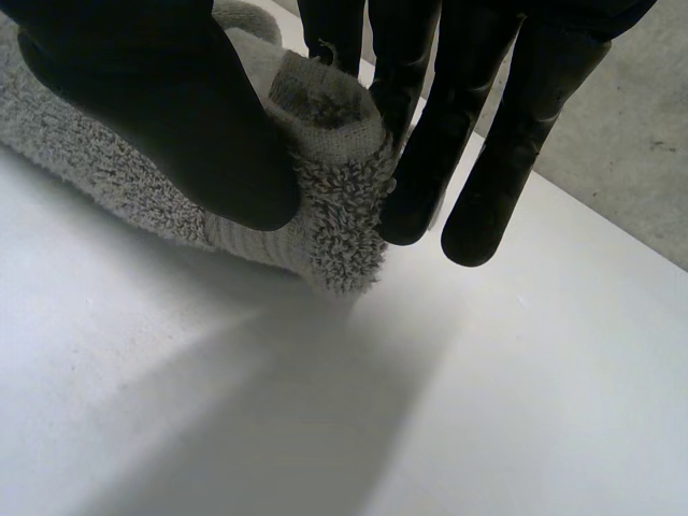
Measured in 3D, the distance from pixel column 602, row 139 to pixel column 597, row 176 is 5 centimetres.
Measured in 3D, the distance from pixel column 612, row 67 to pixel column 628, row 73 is 2 centimetres.
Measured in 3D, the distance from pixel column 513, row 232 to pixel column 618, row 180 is 26 centimetres.
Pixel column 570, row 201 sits 54 centimetres from the camera.
